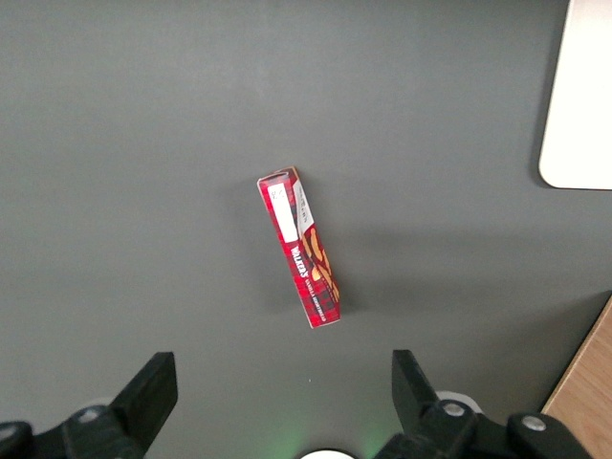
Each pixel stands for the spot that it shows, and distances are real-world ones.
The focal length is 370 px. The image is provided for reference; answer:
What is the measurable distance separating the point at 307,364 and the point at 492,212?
1.257ft

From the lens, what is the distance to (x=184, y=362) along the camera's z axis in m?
0.645

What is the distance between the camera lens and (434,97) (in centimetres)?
51.2

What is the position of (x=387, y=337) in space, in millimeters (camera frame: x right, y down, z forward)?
(130, 168, 607)

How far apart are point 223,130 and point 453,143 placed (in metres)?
0.332

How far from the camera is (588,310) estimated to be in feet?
1.879

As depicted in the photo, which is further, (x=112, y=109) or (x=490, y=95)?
(x=112, y=109)

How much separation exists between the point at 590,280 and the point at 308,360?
0.457 metres

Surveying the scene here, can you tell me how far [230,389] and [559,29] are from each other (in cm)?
73.4

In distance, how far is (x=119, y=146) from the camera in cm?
55.4

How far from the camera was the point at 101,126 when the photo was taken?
547mm

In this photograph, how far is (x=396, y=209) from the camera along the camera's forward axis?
55.4cm

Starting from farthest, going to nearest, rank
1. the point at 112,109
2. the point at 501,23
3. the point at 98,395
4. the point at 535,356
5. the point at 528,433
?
the point at 98,395 → the point at 535,356 → the point at 112,109 → the point at 501,23 → the point at 528,433

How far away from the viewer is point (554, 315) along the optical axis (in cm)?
57.9

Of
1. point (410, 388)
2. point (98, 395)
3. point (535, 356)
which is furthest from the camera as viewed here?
point (98, 395)

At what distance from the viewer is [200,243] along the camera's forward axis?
23.09 inches

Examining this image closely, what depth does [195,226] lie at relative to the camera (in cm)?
58.0

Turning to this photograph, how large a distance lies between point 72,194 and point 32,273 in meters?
0.161

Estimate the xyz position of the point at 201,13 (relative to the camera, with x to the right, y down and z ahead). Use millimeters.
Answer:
(-146, -300, 500)

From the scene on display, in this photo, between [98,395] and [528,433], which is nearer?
[528,433]

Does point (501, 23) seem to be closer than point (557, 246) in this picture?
Yes

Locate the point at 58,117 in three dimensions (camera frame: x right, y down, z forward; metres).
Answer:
(-0.371, -0.174, 0.546)

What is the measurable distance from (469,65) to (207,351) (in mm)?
599
